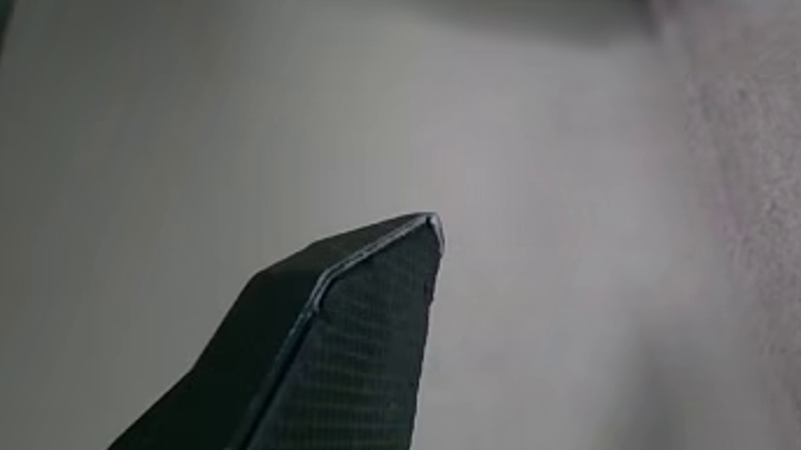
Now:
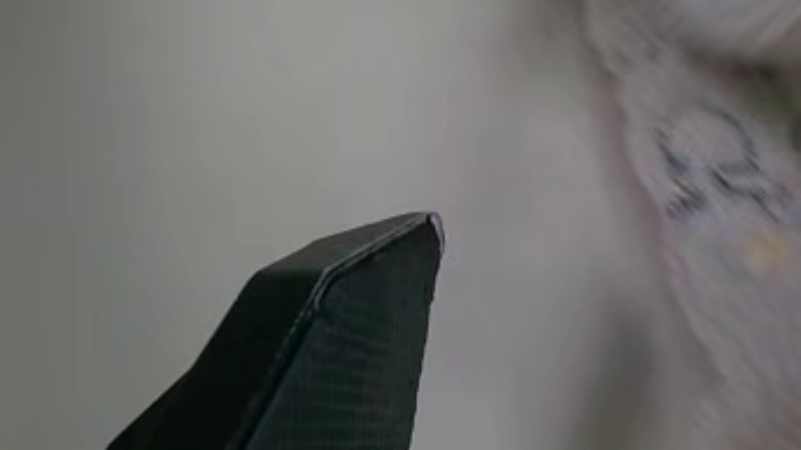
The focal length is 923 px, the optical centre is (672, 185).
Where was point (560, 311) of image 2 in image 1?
out of view
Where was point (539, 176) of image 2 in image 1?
[695, 321]
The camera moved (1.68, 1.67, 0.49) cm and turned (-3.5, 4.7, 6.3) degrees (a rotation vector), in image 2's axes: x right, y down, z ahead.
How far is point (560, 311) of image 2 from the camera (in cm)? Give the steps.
Match in image 1: out of view, so can't triangulate
Depth ≈ 15.3 cm
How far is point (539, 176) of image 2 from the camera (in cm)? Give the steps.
Match in image 1: (695, 321)
Lens distortion: small
Without the rotation = (695, 321) rotated by (3.5, -4.7, -6.3) degrees = (631, 265)
Shift in x = 631 - 539 = 92 px
Pixels from centre = 631 - 672 = -41 px
Depth = (focal length * move right - pixels from centre * move ahead) / shift = (923 * 1.68 - (-41) * 0.49) / 92 = (1550.64 - (-20.09)) / 92 = 1570.73 / 92 = 17.1 cm
